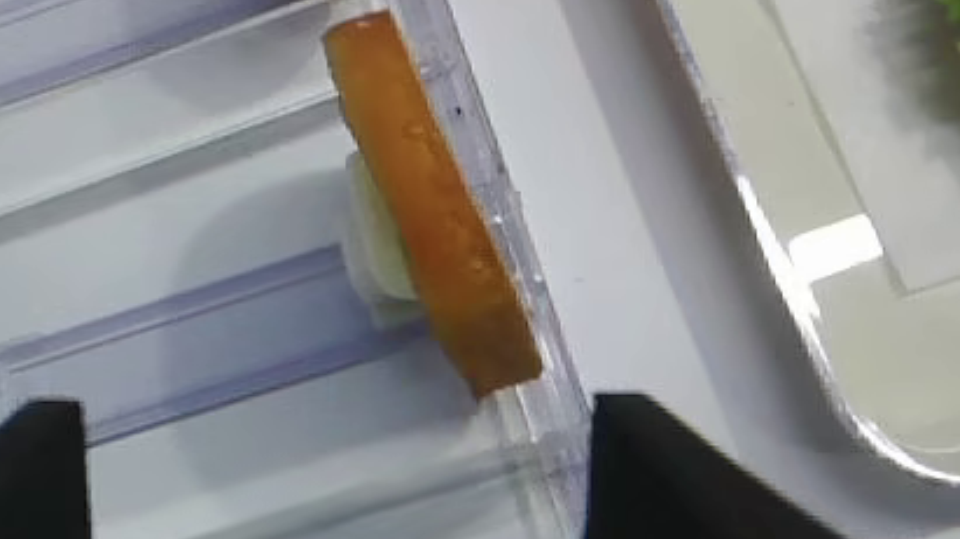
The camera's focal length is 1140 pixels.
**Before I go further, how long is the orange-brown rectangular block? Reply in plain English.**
The real-world length of the orange-brown rectangular block comes to approximately 9.2 cm.

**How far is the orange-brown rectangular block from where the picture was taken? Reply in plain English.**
Measured from the camera, the orange-brown rectangular block is 23.3 cm away.

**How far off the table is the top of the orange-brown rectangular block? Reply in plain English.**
The top of the orange-brown rectangular block is 9.7 cm above the table.

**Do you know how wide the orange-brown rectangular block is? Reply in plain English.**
Measured across, the orange-brown rectangular block comes to 1.6 cm.

